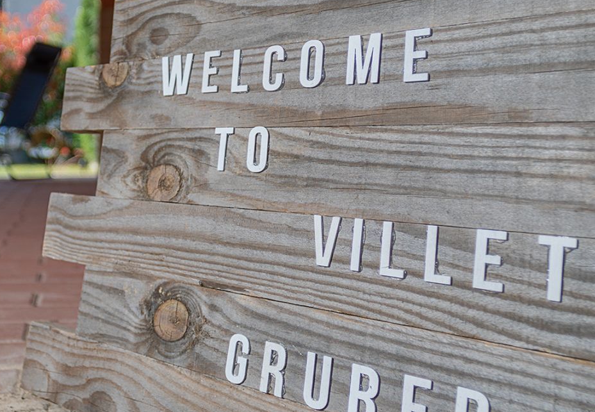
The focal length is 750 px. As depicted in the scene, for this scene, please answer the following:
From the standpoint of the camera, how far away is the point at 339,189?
0.87m

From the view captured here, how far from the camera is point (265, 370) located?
0.93 meters

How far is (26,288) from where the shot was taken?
2.20m

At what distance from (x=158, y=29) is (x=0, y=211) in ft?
12.1

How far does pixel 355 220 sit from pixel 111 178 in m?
0.47

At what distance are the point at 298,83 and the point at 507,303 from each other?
0.37 metres

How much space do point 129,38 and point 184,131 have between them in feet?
0.71

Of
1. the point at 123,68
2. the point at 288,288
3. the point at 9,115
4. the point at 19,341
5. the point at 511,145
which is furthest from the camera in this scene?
the point at 9,115

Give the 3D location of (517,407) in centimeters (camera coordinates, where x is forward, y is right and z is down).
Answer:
(72, 21, 19)

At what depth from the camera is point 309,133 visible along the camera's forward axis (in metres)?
0.90

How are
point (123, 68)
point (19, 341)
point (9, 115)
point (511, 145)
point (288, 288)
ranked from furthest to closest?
point (9, 115) > point (19, 341) > point (123, 68) > point (288, 288) > point (511, 145)

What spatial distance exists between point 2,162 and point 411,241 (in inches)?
350

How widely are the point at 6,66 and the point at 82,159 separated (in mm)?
2118

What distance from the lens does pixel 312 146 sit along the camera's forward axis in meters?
0.90

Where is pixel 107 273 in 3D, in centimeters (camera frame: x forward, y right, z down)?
(114, -29, 10)

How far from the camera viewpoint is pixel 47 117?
42.8ft

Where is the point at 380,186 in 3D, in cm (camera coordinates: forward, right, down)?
(83, 9, -2)

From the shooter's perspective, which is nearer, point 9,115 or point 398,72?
point 398,72

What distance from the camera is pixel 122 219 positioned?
1.12 meters

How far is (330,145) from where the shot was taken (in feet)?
2.89

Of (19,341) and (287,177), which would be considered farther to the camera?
(19,341)

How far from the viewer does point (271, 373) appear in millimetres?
922

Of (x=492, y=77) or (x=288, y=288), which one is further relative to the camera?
(x=288, y=288)
